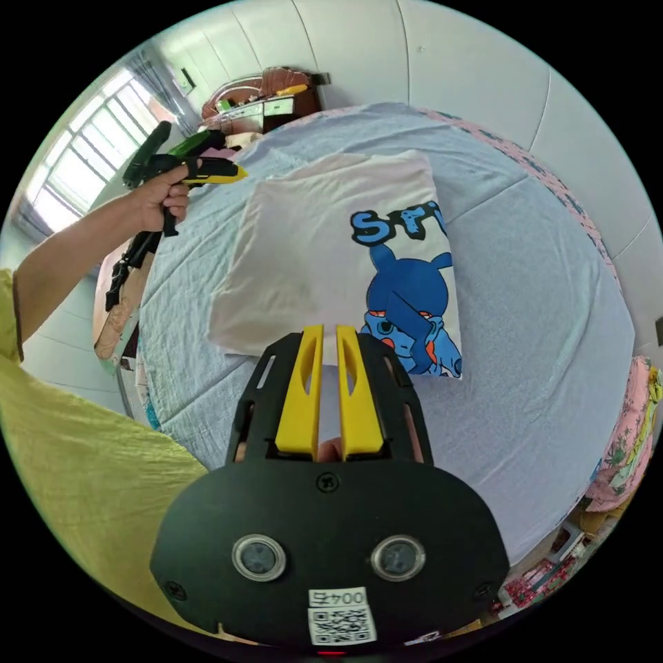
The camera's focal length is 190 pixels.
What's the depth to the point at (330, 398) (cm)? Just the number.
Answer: 21.2
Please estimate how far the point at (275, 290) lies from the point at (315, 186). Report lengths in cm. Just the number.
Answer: 21.6
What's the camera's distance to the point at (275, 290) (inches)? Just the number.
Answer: 9.4
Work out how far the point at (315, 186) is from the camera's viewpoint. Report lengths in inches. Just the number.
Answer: 11.1
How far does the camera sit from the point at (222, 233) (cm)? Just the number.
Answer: 31.3
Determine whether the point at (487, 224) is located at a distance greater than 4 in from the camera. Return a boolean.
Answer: true
